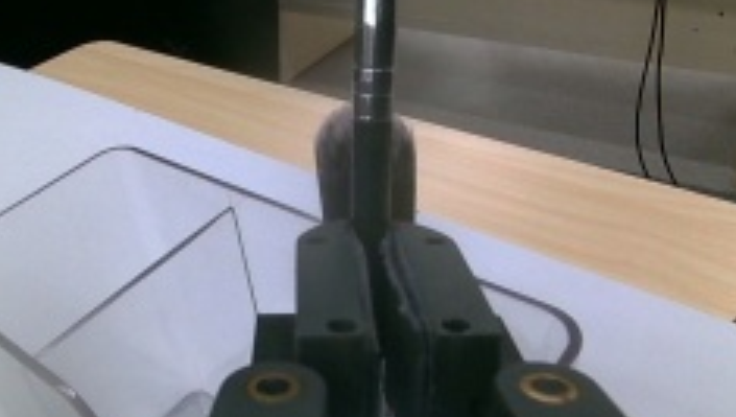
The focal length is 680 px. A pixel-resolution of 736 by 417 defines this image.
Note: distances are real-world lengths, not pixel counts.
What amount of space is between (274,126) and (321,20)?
162.1cm

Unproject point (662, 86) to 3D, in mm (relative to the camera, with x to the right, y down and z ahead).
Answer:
(575, -239, 1400)

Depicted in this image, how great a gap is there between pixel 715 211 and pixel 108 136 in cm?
32.0

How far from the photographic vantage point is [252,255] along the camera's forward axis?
166 mm

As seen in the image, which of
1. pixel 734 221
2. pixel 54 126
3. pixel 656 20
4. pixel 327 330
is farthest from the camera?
pixel 656 20

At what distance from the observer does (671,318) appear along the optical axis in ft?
0.816

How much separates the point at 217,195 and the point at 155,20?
3.154 feet

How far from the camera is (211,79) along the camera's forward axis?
48.9 cm

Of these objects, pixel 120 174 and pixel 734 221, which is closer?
pixel 120 174

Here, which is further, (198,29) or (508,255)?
(198,29)

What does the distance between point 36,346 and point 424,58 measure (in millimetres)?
1632

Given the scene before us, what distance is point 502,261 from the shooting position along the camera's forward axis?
27.9 cm

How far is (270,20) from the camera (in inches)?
51.12

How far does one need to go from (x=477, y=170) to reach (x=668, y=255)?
0.104 metres

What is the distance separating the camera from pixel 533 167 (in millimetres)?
370

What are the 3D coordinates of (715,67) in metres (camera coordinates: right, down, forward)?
(0.615, -0.249, 1.275)

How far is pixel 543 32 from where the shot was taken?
139.1cm

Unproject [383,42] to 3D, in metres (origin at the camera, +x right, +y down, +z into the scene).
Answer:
(0.002, -0.020, 0.085)

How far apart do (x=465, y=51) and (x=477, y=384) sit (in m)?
1.636

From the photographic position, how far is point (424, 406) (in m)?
0.076

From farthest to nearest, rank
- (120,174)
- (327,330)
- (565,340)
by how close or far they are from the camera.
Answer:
(120,174)
(565,340)
(327,330)

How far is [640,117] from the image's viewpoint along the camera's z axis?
144.8 centimetres

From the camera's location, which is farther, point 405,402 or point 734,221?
point 734,221
